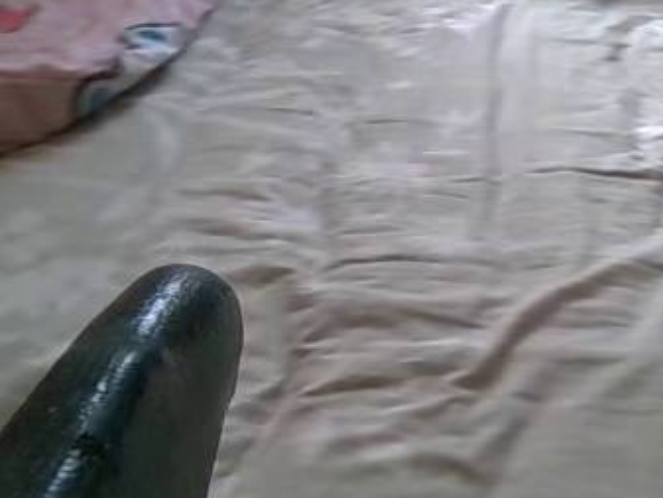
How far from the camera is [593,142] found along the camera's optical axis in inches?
28.14

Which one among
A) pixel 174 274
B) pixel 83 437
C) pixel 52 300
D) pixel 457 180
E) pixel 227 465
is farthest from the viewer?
pixel 457 180

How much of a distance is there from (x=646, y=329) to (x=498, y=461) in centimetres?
15.6

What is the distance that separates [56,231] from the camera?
2.086ft

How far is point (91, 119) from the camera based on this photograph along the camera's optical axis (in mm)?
775

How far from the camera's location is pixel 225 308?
10.1 cm

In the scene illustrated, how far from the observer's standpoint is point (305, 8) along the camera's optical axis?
0.98m

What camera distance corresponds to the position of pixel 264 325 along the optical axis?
0.54 meters

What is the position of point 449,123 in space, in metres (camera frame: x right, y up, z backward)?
(0.112, 0.120, -0.756)

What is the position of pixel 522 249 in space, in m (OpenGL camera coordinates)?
(0.145, 0.000, -0.596)

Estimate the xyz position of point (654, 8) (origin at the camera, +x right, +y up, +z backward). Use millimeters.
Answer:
(395, 297, -940)

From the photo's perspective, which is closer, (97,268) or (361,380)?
(361,380)

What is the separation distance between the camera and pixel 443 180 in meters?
0.68

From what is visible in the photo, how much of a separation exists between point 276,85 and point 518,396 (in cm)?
46.7

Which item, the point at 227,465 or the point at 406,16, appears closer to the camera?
the point at 227,465

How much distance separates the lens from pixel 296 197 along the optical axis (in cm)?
66.6

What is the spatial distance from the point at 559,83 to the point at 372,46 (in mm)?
215

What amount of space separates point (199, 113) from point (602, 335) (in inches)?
17.74

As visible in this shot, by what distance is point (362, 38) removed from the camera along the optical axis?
0.91 metres

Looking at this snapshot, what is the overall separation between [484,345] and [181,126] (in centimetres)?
38.5

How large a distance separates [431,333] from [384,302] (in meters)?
0.05

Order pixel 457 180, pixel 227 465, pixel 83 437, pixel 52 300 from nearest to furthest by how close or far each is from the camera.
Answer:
pixel 83 437, pixel 227 465, pixel 52 300, pixel 457 180
